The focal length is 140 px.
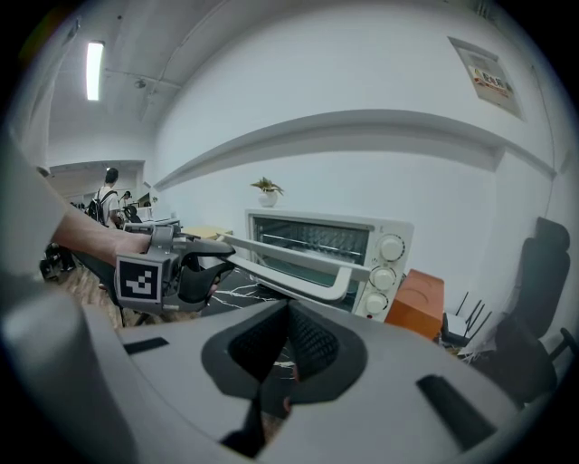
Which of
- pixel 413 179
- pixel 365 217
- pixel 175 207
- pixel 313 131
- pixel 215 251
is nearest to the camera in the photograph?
pixel 215 251

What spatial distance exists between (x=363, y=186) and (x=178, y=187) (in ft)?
8.14

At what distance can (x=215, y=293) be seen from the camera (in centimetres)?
40.0

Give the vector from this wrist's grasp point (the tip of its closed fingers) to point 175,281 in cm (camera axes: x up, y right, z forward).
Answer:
(-1.4, -15.6, 4.3)

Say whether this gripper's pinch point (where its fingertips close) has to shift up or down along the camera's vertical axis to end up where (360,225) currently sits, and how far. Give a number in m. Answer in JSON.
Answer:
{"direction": "up", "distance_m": 0.068}

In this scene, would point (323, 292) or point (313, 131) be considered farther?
point (313, 131)

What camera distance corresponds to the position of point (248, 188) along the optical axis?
106.9cm

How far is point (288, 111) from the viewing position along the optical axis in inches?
24.97

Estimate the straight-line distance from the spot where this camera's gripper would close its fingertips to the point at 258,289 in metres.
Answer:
0.38

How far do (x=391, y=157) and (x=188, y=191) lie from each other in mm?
2211

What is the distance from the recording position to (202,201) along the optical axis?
144.2 cm

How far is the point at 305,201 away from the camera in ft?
2.85

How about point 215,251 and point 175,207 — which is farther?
point 175,207

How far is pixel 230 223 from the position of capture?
49.42 inches

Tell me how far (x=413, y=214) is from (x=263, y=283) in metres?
0.82

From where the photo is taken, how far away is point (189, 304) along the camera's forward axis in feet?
0.49

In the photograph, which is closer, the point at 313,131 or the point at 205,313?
the point at 205,313

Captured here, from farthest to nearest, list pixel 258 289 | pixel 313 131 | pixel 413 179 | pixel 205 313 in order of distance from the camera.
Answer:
1. pixel 313 131
2. pixel 413 179
3. pixel 258 289
4. pixel 205 313

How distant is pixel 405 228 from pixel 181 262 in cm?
37.3

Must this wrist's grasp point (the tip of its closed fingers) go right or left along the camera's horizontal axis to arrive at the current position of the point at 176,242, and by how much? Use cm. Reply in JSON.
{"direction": "left", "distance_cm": 16.6}

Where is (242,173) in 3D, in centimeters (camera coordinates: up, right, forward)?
(50.5, -41.7, 106.6)

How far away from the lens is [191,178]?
1.50m

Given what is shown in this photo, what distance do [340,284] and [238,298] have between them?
36.9 centimetres

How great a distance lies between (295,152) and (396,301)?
93.0 cm

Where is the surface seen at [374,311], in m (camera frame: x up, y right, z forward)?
(-0.167, 0.177, 0.242)

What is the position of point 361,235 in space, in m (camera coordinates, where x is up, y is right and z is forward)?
(-0.004, 0.141, 0.260)

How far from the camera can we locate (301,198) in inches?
34.42
